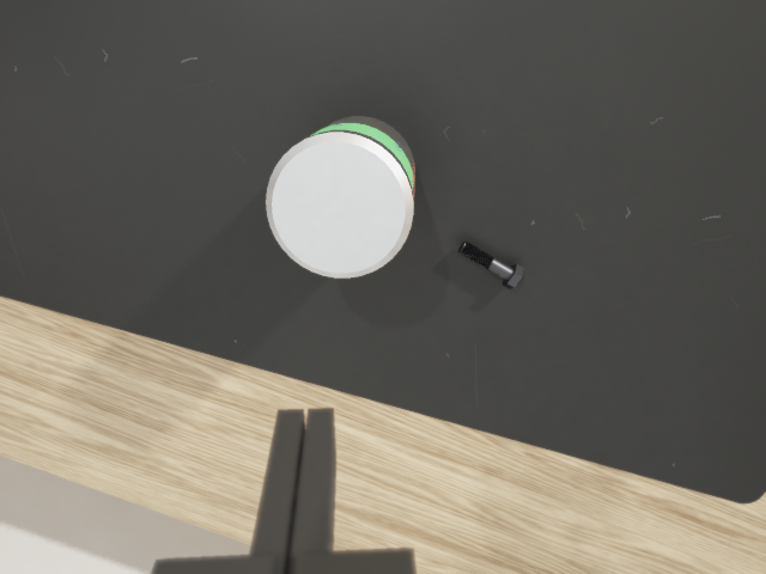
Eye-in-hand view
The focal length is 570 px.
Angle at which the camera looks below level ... 69°
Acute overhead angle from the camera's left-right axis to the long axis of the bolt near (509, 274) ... 30°
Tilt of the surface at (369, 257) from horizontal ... 1°
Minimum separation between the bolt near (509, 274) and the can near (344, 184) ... 4.7 centimetres
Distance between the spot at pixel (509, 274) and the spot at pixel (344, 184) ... 16.0 centimetres
